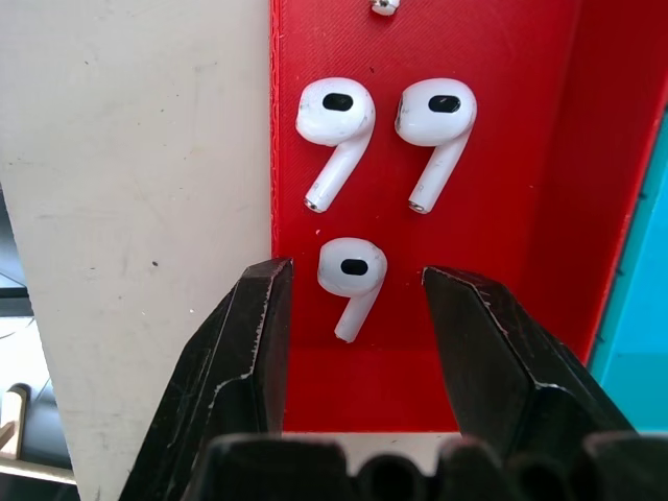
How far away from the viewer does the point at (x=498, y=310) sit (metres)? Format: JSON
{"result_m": 0.076}
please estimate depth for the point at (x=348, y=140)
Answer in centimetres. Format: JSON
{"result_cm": 9.5}
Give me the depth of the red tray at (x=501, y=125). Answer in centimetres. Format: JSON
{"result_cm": 10.3}
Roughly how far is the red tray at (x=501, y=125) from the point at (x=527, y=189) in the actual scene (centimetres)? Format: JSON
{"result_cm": 1.8}
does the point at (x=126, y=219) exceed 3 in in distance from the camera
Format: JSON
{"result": true}
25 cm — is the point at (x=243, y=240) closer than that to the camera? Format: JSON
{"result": true}
